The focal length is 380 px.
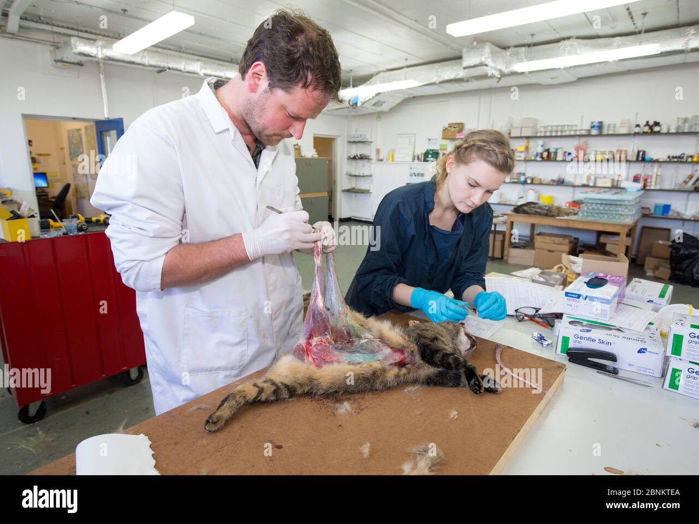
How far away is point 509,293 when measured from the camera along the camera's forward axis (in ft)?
6.54

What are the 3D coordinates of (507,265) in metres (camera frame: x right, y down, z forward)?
(2.61, 0.06, 6.31)

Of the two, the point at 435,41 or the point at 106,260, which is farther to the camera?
the point at 435,41

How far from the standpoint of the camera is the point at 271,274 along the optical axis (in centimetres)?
132

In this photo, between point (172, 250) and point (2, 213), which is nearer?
point (172, 250)

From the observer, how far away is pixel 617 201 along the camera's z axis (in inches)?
208

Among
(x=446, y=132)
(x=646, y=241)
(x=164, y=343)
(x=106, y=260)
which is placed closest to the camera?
(x=164, y=343)

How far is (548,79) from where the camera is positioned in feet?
19.9

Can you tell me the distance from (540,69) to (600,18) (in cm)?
87

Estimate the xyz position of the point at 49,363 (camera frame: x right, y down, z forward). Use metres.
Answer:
(-1.95, 0.66, 2.49)

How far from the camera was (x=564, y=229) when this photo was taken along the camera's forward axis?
22.9 ft

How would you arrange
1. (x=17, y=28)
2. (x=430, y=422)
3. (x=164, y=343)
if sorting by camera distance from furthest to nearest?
1. (x=17, y=28)
2. (x=164, y=343)
3. (x=430, y=422)

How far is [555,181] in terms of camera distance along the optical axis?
6811 mm

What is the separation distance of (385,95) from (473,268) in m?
7.26

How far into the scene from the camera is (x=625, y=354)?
128 centimetres

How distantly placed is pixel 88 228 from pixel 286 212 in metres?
2.57

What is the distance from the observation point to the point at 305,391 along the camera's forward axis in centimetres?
100

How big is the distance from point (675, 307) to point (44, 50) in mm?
7716

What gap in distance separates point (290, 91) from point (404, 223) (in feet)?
2.60

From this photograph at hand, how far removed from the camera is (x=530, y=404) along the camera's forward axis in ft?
3.27

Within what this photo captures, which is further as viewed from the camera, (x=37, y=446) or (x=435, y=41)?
(x=435, y=41)

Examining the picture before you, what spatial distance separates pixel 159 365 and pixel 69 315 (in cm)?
182

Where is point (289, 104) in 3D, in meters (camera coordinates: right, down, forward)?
(-0.18, -0.47, 1.14)
